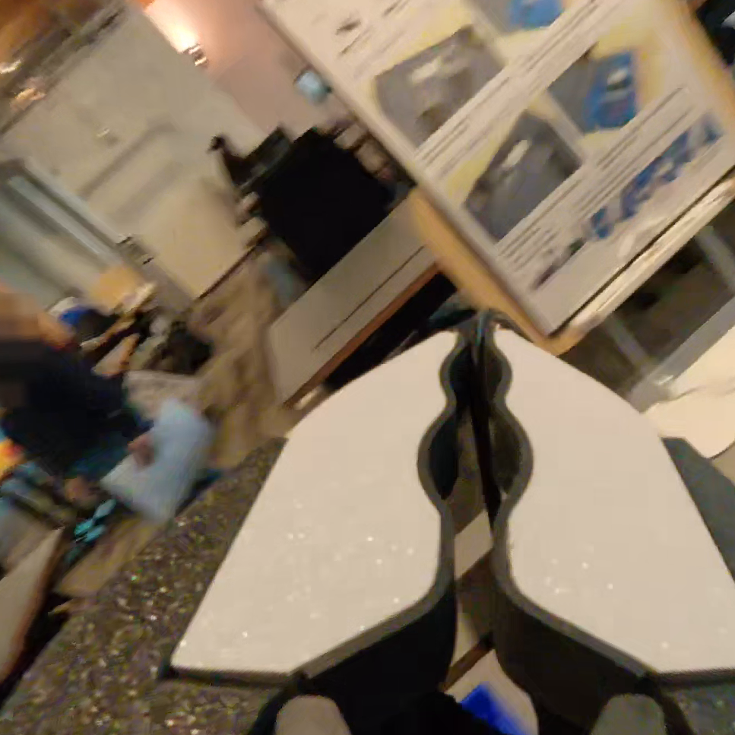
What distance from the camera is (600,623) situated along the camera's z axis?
2.53 inches

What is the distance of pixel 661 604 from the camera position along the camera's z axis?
65 mm

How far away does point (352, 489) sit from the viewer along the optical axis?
0.088 meters

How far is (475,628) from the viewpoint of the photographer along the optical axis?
657mm

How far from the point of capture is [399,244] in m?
2.096

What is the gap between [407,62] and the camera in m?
0.603

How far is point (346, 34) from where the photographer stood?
2.012 ft

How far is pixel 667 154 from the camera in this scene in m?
0.591

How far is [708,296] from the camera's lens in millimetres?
1815
